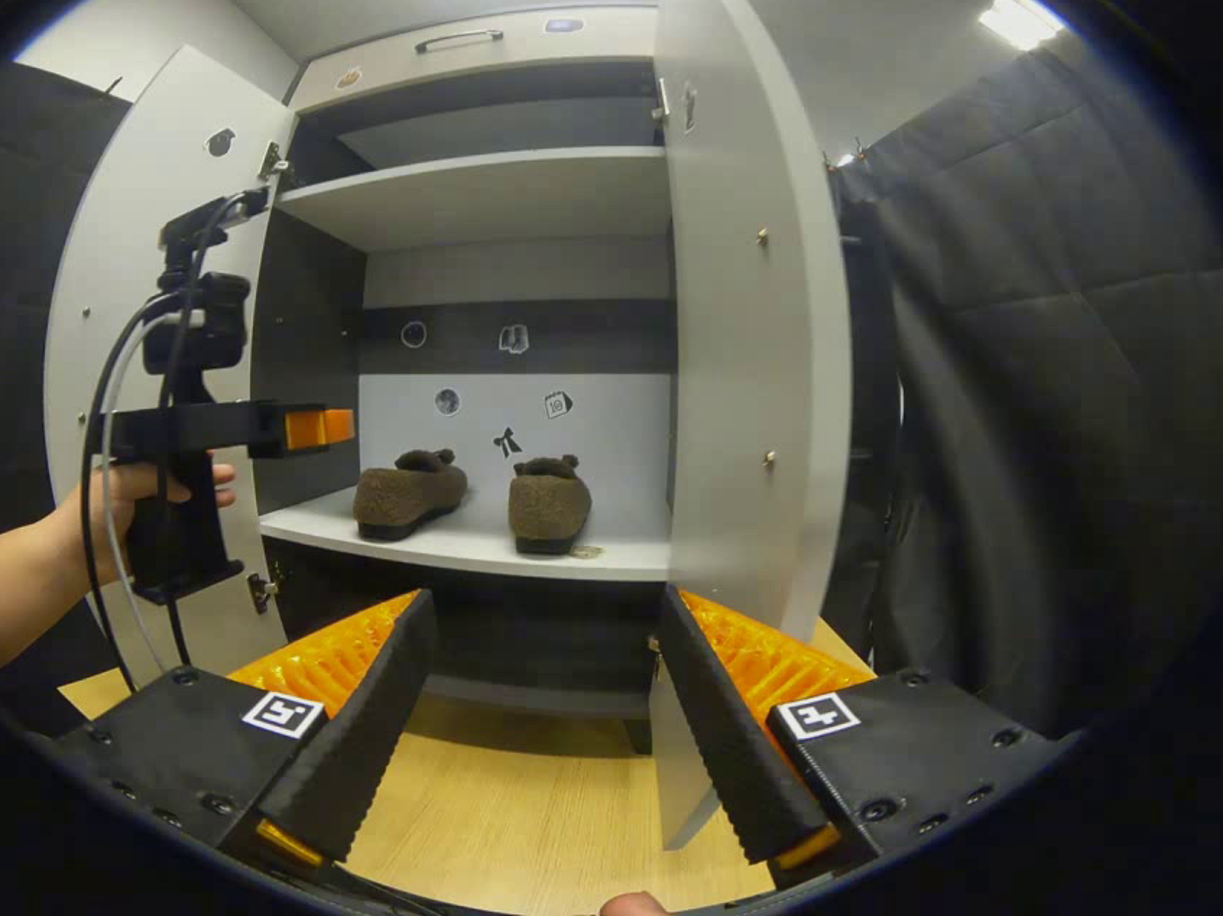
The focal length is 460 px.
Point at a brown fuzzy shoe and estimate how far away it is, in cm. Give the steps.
Location: (552, 502)
Edges: (509, 504), (590, 504)
Span in the image = 590 - 509 = 81 px
True span ≈ 7.9 cm
Depth = focal length * true span / span in the image = 460 * 7.9 / 81 = 44.9 cm
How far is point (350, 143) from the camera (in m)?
0.555
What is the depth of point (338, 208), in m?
0.498
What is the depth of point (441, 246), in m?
0.694
